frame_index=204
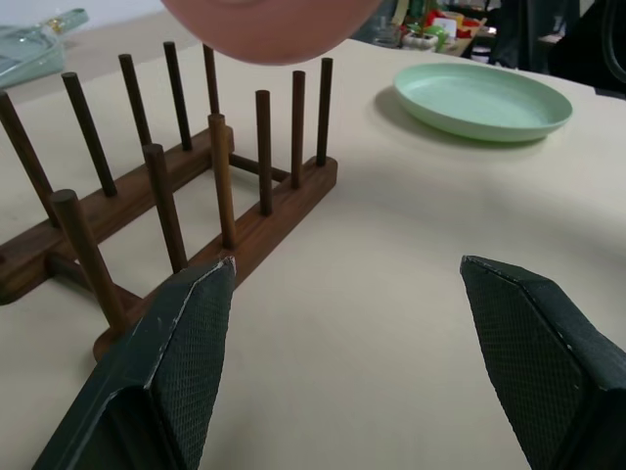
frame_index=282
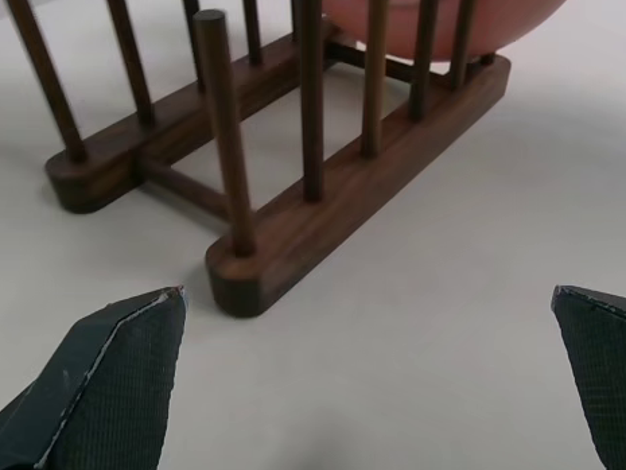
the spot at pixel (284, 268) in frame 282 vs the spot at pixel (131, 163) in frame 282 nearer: the spot at pixel (284, 268) in frame 282
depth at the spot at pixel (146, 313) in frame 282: 3.3 inches
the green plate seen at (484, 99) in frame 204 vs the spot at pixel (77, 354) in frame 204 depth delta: 11.1 inches
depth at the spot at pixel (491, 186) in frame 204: 12.5 inches
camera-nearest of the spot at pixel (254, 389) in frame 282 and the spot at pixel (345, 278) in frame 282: the spot at pixel (254, 389) in frame 282
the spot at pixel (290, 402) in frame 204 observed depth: 6.6 inches
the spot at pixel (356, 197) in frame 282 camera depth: 8.2 inches
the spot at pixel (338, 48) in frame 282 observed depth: 12.3 inches
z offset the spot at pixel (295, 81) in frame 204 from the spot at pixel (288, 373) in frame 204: 1.8 inches
